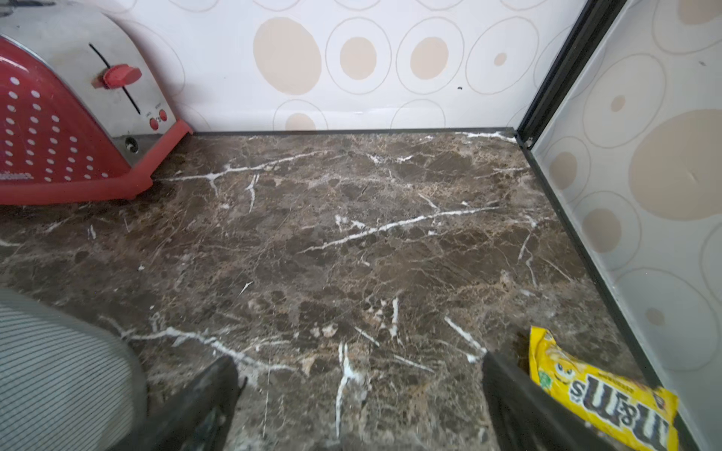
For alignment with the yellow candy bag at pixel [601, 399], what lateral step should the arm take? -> 202 mm right
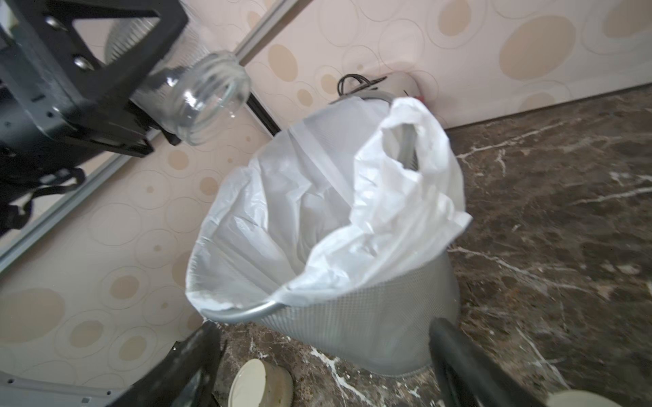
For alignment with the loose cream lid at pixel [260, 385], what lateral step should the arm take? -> 99 mm left
